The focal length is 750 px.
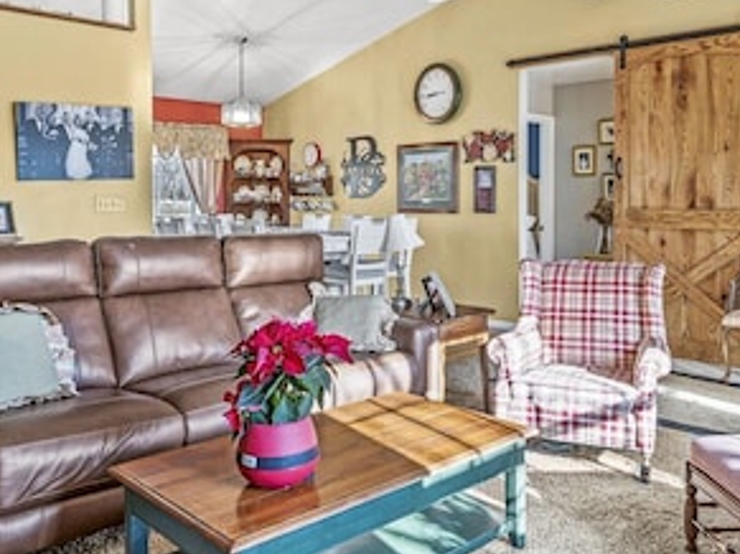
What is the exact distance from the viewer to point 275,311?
3914 mm

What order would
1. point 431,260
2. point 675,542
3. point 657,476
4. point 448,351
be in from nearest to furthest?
point 675,542 → point 657,476 → point 448,351 → point 431,260

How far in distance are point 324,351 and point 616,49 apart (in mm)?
4687

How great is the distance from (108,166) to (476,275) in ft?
11.7

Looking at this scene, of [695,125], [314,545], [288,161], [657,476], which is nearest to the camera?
[314,545]

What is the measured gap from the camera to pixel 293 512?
2.03m

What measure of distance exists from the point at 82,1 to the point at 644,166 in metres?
4.68

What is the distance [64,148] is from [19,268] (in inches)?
79.6

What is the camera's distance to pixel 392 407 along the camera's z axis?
297cm

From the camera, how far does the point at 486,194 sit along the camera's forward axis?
705cm

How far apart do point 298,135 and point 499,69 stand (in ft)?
9.77

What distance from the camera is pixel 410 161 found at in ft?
25.2

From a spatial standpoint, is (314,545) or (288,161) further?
(288,161)

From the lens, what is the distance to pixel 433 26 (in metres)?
7.28

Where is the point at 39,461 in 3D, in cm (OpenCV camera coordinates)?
(-108, 59, 259)

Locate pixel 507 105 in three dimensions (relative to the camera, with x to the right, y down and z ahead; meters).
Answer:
(1.28, -1.60, 6.78)

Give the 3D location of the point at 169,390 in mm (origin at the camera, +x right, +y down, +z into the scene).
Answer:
(-817, 450, 3179)

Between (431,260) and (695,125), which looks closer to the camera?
(695,125)

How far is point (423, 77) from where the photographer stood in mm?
7407

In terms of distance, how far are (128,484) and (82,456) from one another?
0.48 metres

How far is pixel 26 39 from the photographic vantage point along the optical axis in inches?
191

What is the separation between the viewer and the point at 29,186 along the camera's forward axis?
497 centimetres
